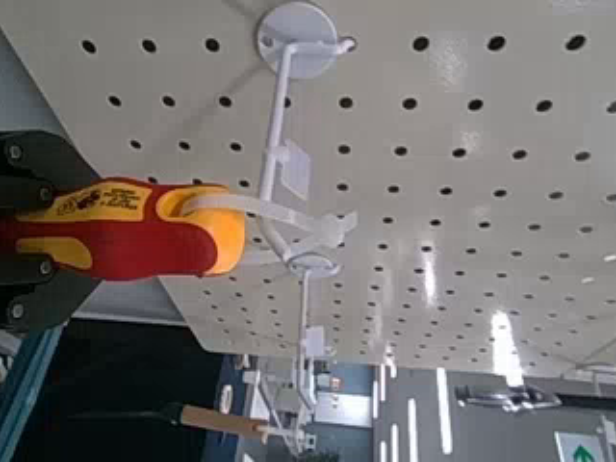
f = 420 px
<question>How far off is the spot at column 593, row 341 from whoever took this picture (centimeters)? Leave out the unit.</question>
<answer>38.1</answer>
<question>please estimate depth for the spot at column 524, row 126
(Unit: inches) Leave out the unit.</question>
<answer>7.8</answer>
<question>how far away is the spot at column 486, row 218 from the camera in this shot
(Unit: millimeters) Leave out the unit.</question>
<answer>255</answer>
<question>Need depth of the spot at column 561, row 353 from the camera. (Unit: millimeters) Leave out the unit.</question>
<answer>409</answer>
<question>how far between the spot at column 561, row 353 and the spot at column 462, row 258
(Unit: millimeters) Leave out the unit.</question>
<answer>205</answer>
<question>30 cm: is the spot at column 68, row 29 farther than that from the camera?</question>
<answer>No.</answer>
